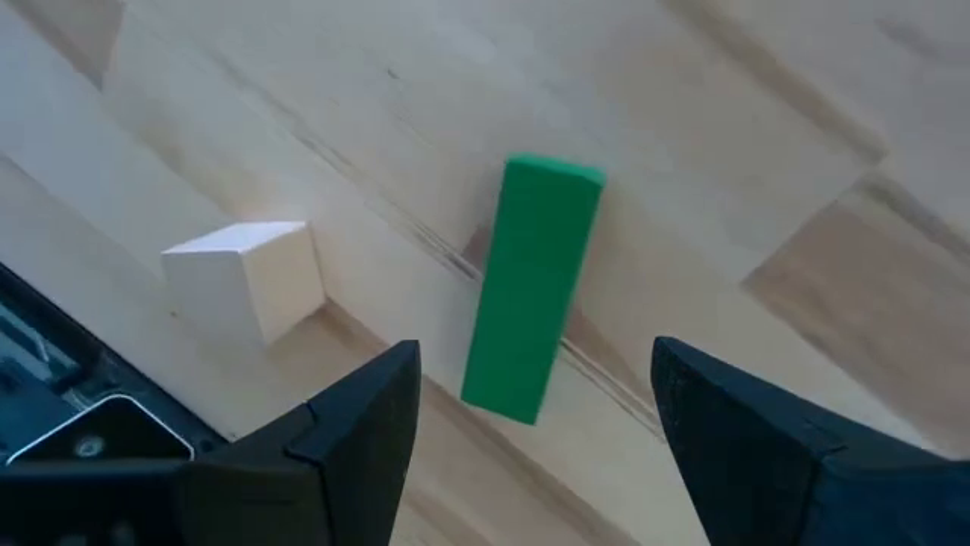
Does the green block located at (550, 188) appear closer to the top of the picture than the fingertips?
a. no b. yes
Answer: b
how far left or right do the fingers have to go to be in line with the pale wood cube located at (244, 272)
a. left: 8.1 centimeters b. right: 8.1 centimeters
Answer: a
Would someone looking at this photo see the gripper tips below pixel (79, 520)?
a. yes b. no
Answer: b
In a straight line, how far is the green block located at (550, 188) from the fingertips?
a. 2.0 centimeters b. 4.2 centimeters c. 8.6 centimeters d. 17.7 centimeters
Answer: b
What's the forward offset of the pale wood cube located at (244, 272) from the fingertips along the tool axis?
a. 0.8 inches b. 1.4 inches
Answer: b
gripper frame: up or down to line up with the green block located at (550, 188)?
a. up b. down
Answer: a
